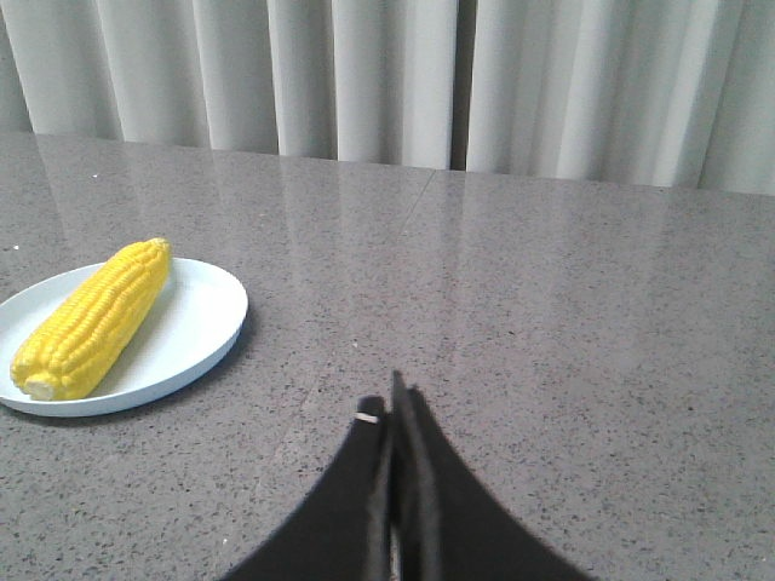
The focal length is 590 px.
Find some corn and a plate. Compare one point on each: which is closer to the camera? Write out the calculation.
Corn: pixel (92, 318), depth ~ 39.0 cm
Plate: pixel (200, 321), depth ~ 45.8 cm
Comparison: 39.0 < 45.8
Closer to the camera: corn
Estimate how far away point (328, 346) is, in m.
0.436
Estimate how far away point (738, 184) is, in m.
0.722
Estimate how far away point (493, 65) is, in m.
0.721
